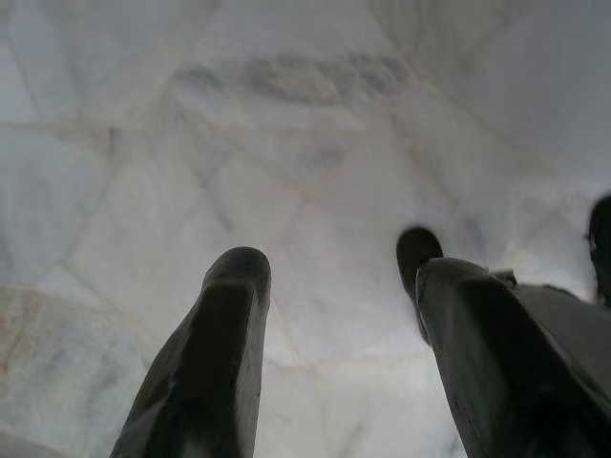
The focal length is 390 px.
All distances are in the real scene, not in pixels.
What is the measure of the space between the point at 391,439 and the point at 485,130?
21.34 inches

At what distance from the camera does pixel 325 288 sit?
0.66 meters

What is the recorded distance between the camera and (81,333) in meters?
0.74

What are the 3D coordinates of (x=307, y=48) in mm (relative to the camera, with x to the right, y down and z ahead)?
(-2, -292, 632)

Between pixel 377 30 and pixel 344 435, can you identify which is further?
pixel 344 435

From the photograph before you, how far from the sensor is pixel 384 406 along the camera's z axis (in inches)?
25.92

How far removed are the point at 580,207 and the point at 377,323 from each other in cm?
36.7

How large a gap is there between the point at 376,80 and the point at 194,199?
1.216 feet

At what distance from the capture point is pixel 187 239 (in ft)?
2.26

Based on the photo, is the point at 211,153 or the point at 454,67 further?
the point at 211,153

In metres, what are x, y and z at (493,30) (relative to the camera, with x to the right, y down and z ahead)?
(0.282, -0.300, 0.586)

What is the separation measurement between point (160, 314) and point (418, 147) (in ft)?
1.79

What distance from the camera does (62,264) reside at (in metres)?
0.74

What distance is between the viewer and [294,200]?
2.155ft

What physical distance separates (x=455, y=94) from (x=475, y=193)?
15.8 cm

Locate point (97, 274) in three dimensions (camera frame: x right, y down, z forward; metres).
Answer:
(-0.402, 0.094, 0.723)

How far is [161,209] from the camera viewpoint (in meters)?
0.69

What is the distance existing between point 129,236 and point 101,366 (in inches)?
10.54

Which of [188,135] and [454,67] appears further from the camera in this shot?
[188,135]

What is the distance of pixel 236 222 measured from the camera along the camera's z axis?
67.4cm

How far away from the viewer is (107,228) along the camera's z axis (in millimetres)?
716
